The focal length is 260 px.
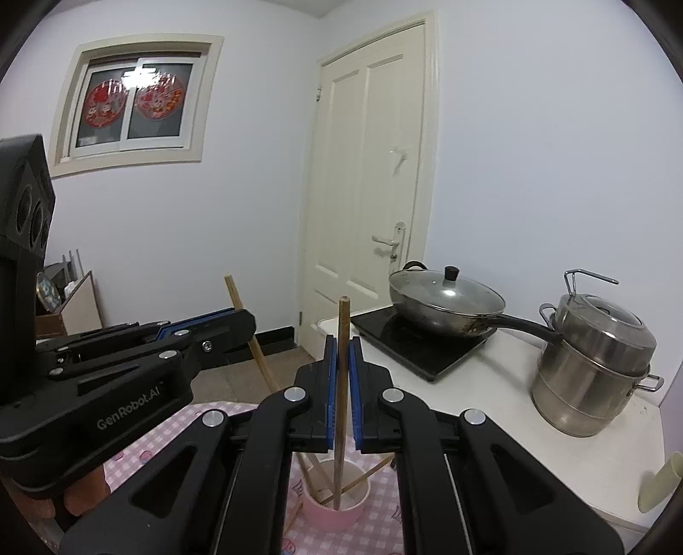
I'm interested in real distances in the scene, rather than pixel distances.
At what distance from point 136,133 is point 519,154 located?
1844 millimetres

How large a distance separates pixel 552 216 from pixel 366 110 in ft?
3.195

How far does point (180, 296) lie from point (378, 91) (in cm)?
158.5

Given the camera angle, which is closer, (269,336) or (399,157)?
(399,157)

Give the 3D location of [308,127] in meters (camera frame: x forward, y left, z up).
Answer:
(1.519, 0.208, 0.990)

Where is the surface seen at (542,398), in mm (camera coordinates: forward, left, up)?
(377, -410, -243)

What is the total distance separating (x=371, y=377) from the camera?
0.090 meters

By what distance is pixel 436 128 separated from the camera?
835 mm

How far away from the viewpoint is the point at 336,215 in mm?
1400

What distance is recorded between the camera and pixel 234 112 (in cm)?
124.5

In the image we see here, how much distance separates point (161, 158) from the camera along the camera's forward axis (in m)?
1.103

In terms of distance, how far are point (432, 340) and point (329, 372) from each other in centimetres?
55.6

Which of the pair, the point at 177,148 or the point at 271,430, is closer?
the point at 271,430

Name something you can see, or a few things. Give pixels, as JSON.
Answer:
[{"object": "pink cup", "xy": [333, 521]}]

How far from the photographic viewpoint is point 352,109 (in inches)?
46.80

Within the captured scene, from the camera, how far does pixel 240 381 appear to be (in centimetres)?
145.5

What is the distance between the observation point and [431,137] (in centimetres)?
85.6

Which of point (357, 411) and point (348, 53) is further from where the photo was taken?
point (348, 53)
